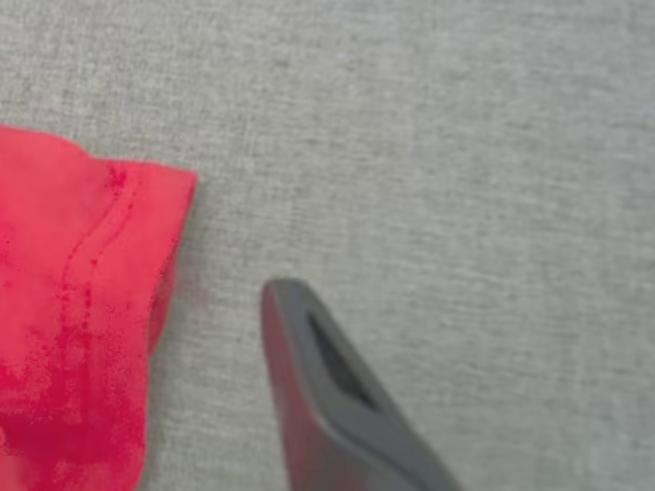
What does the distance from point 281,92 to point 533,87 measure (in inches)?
2.33

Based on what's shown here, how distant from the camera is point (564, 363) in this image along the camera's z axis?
18.4 cm

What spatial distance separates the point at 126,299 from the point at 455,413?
0.072 meters

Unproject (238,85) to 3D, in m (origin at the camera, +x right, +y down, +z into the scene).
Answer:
(-0.021, -0.038, 0.188)

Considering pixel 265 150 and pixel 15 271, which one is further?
pixel 265 150

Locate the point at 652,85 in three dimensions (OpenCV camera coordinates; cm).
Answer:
(7.4, -3.8, 21.2)

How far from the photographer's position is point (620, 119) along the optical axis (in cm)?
20.7

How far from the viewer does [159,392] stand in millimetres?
162

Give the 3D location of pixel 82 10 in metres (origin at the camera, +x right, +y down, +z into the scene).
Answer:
(-0.059, -0.059, 0.186)

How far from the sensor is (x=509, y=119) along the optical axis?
200mm

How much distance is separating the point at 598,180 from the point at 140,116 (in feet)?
0.343

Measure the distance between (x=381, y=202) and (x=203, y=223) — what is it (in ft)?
0.132

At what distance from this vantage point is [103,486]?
0.501ft

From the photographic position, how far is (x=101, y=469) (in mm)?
154

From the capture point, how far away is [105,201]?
16.5 cm

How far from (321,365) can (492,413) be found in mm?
94

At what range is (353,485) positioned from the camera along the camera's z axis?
80 mm

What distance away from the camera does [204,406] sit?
16.4 cm

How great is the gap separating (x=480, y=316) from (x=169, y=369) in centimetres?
6.8
